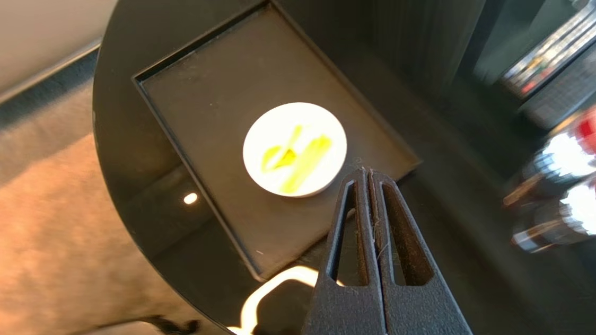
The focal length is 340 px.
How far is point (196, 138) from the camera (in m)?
0.474
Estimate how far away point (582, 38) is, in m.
0.478
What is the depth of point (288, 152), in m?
0.454
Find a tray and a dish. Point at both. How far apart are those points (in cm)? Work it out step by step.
Tray: at (212, 89), depth ≈ 49.9 cm
Dish: at (295, 149), depth ≈ 45.5 cm
Gap in the image plane ≈ 15.9 cm
Depth gap = 49.9 - 45.5 = 4.4 cm
Straight-line distance = √(gap in the image plane² + depth gap²) = √(15.9² + 4.4²) = 16.5 cm
